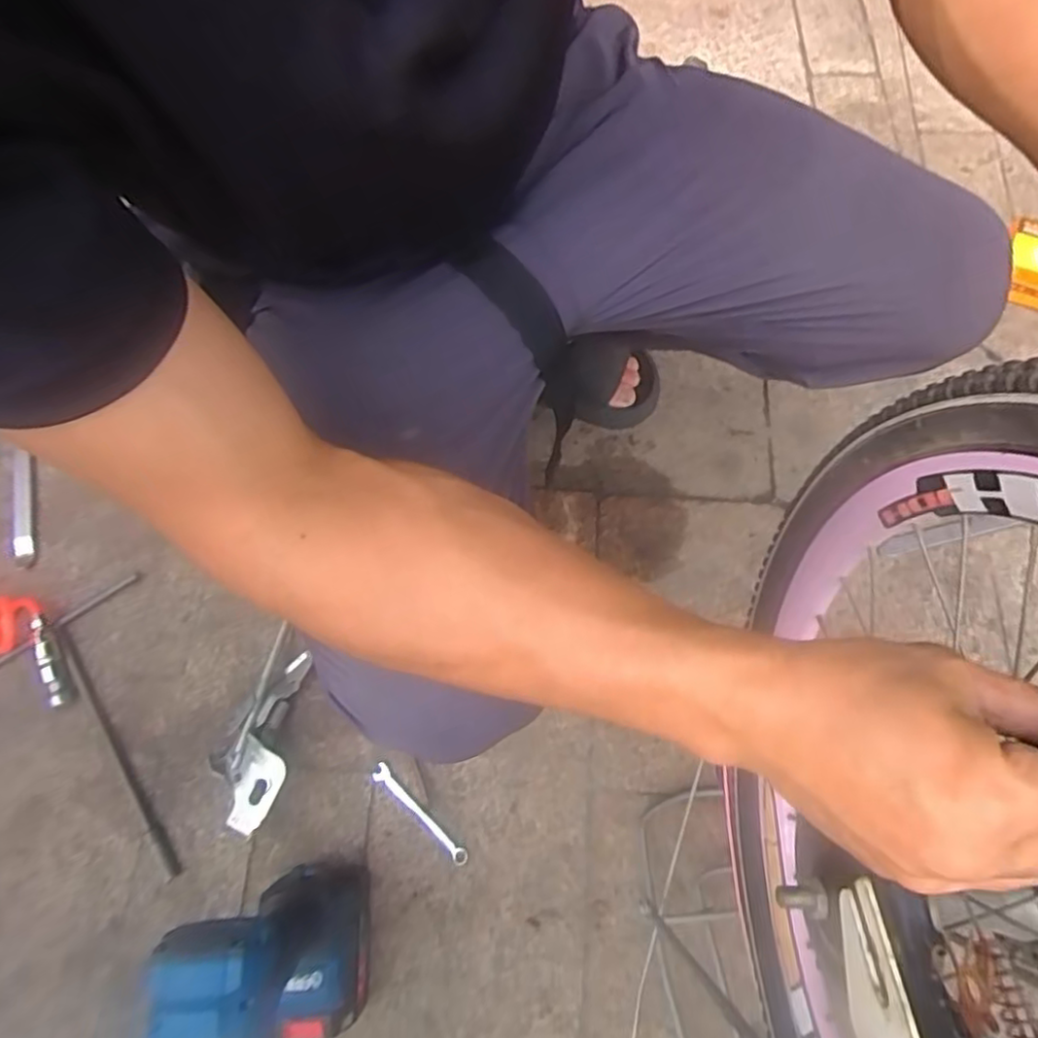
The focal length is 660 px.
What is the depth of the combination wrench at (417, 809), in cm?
58.8
